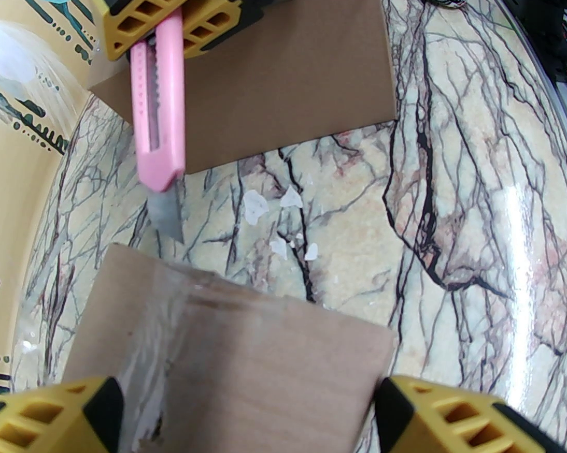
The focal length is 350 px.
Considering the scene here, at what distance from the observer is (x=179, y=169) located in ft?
0.422

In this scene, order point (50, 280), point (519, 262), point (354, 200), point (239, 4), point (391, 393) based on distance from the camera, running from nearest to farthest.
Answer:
point (391, 393), point (239, 4), point (519, 262), point (354, 200), point (50, 280)

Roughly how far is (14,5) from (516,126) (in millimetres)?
756

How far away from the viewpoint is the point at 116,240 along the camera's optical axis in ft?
1.217

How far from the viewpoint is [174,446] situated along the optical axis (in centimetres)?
9.5

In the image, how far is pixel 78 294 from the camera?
36.2 cm

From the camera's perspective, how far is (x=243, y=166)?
349mm

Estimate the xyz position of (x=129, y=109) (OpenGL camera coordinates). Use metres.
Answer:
(-0.127, 0.098, -0.256)

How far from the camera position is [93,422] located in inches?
2.65

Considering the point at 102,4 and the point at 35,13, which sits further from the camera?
the point at 35,13

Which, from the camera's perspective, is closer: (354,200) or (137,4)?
(137,4)

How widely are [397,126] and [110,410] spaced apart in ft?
1.045

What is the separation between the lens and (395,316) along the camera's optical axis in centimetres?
25.2

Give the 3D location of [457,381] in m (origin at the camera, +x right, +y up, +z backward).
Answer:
(0.135, -0.116, -0.216)

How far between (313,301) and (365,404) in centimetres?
18.7

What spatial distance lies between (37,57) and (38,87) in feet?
0.203

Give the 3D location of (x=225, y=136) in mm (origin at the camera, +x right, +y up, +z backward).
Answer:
(-53, 84, -313)

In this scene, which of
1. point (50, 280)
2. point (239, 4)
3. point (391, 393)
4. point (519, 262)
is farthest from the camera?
point (50, 280)

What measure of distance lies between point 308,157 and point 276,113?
0.058 m

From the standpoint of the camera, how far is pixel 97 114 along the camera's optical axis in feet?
1.623

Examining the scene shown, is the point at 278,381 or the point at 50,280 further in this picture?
the point at 50,280

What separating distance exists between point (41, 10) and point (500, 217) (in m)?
0.757

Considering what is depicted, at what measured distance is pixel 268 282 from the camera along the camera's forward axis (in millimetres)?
296
